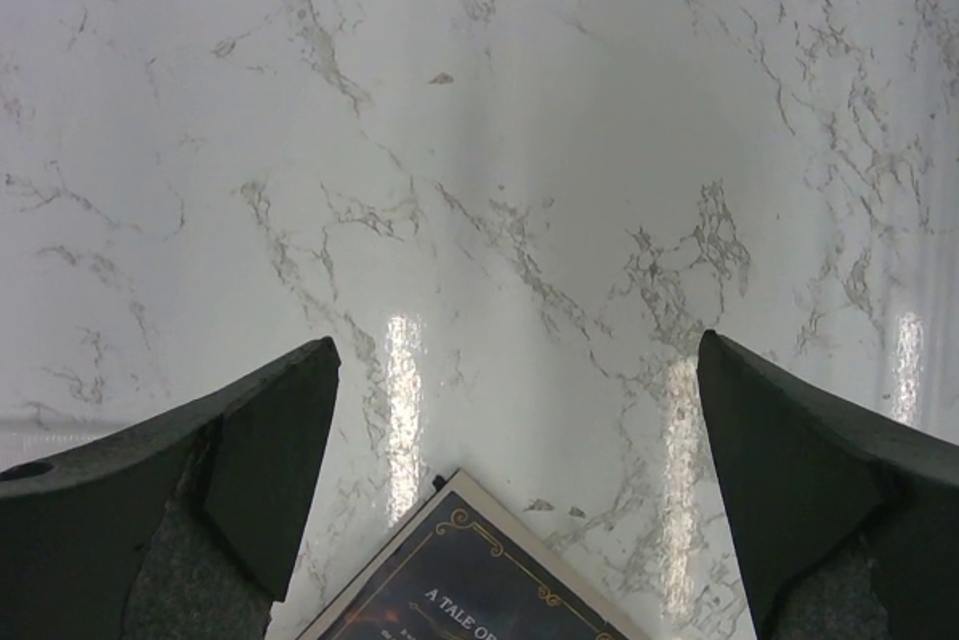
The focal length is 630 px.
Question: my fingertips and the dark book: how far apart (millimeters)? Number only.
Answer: 212

